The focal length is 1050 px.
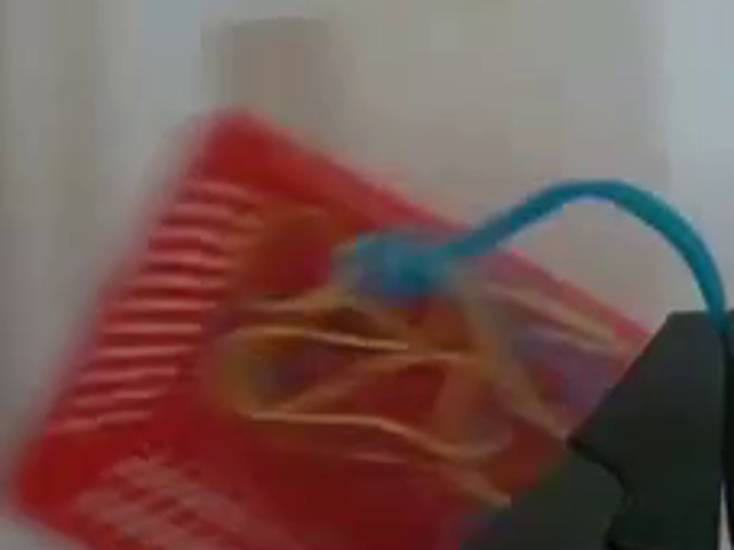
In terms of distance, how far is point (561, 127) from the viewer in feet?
1.06

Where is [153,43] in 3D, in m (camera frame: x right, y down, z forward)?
(-0.063, -0.071, 0.337)

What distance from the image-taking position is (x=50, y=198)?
34.2 centimetres

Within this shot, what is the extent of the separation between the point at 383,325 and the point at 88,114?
4.30 inches

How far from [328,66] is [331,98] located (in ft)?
0.03

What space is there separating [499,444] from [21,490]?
139mm

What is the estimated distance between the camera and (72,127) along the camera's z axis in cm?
34.0

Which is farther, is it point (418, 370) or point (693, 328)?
point (418, 370)

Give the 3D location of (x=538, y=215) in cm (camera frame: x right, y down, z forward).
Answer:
(5.3, -1.8, 32.2)

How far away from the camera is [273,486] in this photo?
0.33m

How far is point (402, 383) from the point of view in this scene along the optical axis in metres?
0.32

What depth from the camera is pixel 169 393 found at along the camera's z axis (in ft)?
1.10

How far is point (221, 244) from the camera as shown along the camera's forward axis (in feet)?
1.09

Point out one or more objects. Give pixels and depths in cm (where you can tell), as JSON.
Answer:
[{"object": "red bin", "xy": [308, 376], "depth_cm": 32.6}, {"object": "blue rubber band", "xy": [596, 192]}]

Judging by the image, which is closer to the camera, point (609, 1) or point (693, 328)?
point (693, 328)

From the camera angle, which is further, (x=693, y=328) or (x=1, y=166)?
(x=1, y=166)

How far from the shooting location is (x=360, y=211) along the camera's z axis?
0.33 meters

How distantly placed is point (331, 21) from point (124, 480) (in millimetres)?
147
